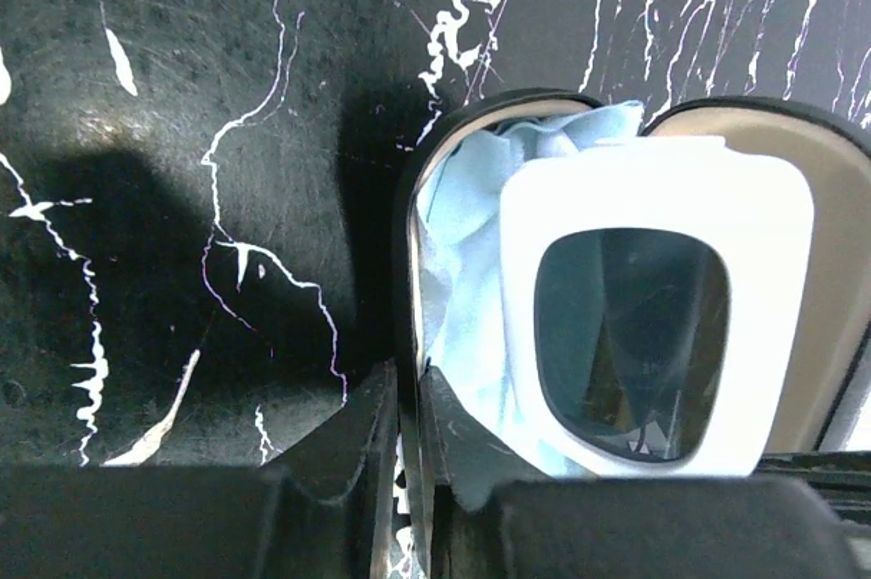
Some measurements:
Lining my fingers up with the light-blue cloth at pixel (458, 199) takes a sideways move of 0.011 meters to the right.
